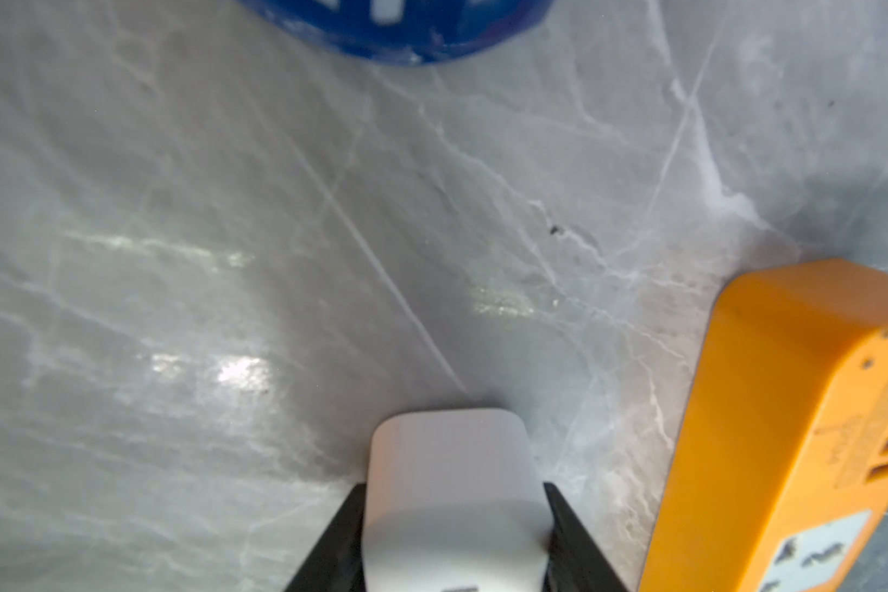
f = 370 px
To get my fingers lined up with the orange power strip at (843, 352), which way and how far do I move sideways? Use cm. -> Approximately 8.3 centimetres to the right.
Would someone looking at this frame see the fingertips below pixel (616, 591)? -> No.
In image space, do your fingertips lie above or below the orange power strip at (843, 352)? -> In the shot, the fingertips are below the orange power strip at (843, 352).
